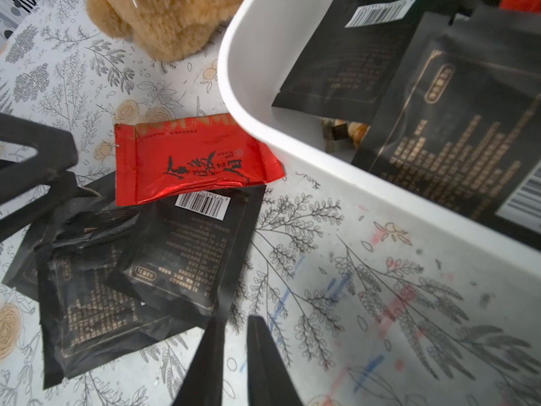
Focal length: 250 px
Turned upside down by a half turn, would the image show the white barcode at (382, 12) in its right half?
no
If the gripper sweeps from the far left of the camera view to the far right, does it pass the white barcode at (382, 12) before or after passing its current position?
after
